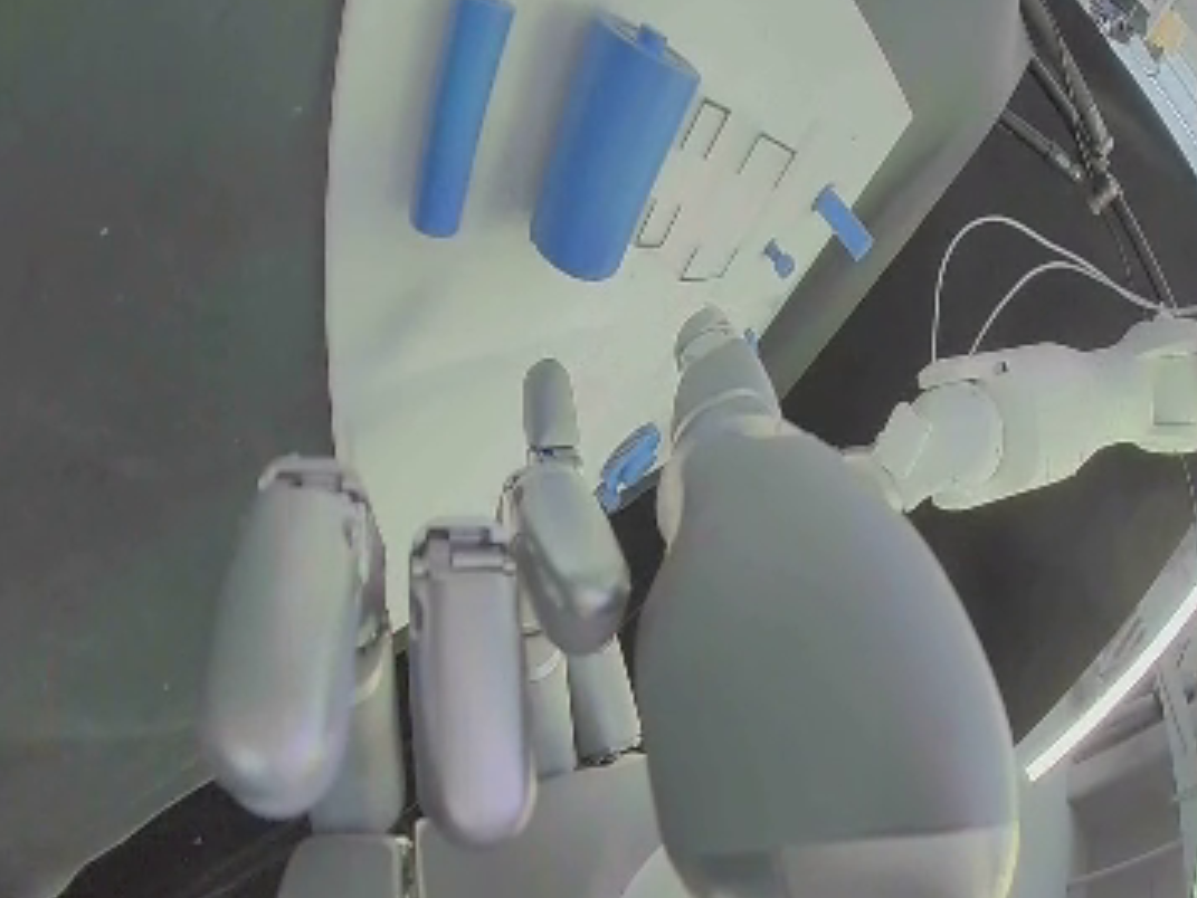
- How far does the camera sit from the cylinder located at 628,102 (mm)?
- About 103 mm.
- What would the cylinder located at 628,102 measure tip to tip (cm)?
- I'd guess 6.5 cm.
